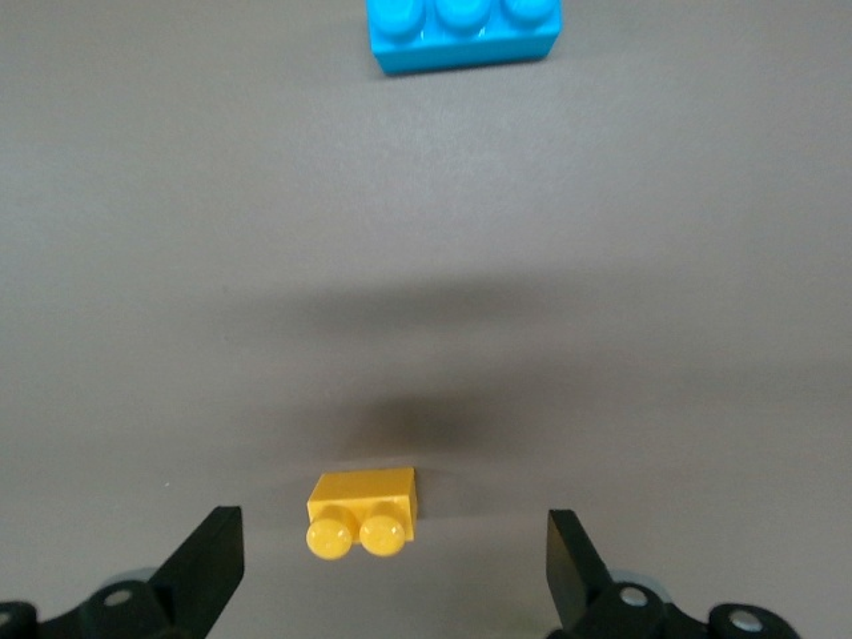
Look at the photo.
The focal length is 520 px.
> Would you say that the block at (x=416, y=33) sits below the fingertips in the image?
No
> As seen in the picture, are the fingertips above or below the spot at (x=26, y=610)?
Above
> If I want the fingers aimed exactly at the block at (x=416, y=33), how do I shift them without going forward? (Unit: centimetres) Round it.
Right: 0 cm; up: 20 cm
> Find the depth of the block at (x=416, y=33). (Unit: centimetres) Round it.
25 cm
